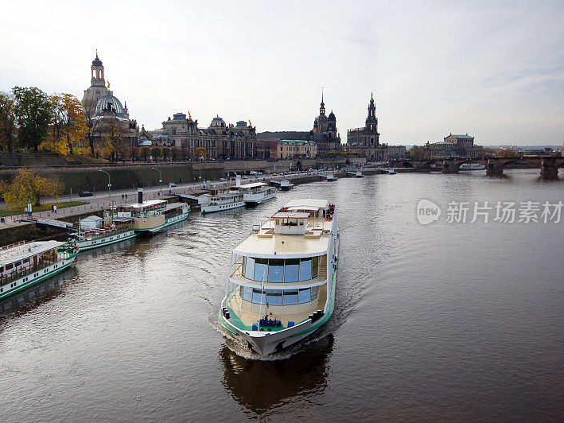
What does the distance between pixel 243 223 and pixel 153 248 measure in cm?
1728

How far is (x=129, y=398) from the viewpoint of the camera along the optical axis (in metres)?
19.5

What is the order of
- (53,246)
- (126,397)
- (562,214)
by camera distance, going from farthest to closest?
(562,214), (53,246), (126,397)

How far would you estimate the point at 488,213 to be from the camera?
69276 millimetres

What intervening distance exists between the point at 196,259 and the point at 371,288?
56.4ft

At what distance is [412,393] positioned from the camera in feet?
66.2

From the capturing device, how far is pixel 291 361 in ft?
73.7

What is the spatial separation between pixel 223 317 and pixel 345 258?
68.4 feet

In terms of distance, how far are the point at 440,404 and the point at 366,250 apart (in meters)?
26.3

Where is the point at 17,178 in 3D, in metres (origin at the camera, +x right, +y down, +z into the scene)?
(-33.64, -4.19, 54.57)

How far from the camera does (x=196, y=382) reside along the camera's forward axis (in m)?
20.8

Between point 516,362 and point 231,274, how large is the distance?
1702 centimetres

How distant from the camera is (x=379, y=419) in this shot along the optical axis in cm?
1846

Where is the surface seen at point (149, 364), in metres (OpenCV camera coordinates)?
(-6.88, 7.94, 22.30)

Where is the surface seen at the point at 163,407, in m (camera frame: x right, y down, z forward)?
(-5.22, 8.64, 18.96)

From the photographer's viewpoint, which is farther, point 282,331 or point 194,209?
point 194,209

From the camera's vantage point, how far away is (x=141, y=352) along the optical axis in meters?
23.5

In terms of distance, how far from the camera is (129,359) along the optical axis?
22779 mm

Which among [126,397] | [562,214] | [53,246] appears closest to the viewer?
[126,397]

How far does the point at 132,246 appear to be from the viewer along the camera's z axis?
47.9m

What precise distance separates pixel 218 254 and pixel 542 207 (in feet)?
203

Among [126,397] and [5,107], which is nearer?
[126,397]

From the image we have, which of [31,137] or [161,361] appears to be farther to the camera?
[31,137]
